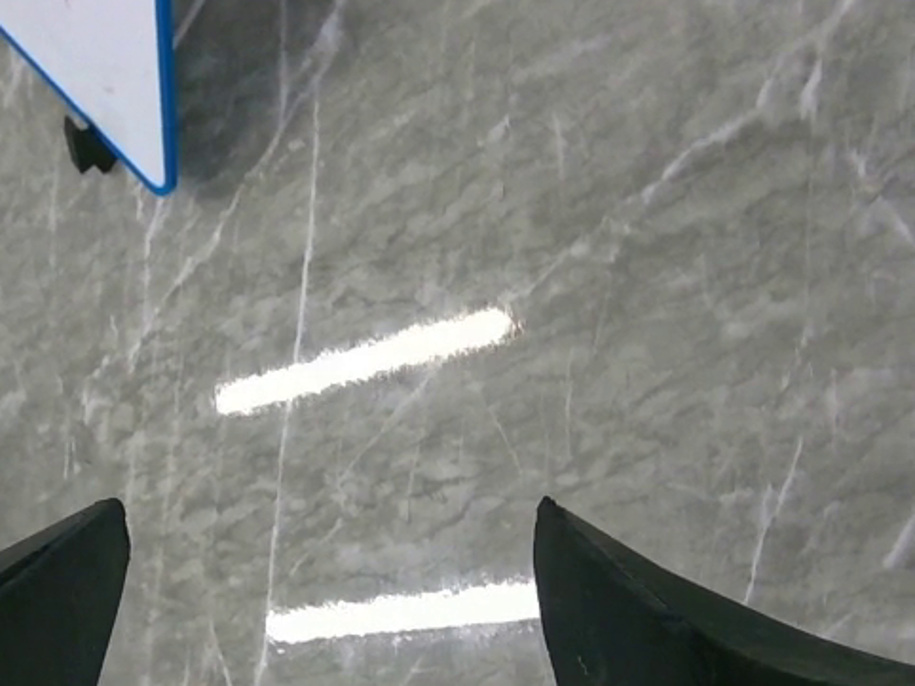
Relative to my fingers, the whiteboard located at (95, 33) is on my left.
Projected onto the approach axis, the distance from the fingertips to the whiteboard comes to 28.6cm.
